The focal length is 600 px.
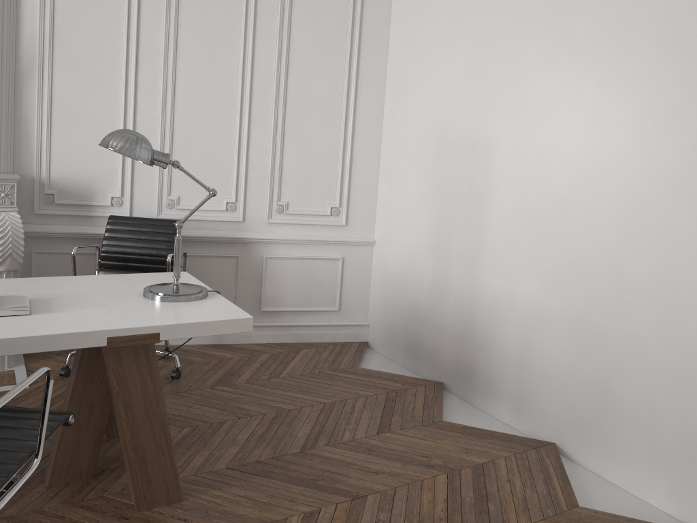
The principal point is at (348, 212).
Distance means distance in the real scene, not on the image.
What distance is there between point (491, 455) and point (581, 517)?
1.77ft

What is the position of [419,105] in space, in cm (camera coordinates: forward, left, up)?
(412, -49, 73)

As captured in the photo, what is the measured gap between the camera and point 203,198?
419 cm

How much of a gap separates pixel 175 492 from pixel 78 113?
102 inches

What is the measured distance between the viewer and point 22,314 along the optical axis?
7.07 ft

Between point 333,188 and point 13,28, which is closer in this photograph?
point 13,28

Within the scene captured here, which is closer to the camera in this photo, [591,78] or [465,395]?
[591,78]

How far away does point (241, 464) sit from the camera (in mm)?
2680

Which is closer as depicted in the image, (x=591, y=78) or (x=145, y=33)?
(x=591, y=78)

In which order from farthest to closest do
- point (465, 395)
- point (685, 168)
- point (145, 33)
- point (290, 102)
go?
point (290, 102), point (145, 33), point (465, 395), point (685, 168)

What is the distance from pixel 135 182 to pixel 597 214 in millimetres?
2893

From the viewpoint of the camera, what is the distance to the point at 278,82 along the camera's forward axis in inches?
167

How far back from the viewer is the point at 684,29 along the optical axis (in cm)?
257

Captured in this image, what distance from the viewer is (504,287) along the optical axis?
11.3 feet

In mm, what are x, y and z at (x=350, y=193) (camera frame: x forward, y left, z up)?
(4478, -13, 141)

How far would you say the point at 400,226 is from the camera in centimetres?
428

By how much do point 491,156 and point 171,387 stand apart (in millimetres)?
2297

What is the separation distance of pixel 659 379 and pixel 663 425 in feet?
0.65

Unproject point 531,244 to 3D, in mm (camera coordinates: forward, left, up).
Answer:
(3272, -994, -171)

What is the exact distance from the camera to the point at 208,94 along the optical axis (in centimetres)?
413

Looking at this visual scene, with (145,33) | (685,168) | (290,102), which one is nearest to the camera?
(685,168)

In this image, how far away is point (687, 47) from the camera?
2564mm

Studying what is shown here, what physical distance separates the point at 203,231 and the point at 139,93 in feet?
3.34
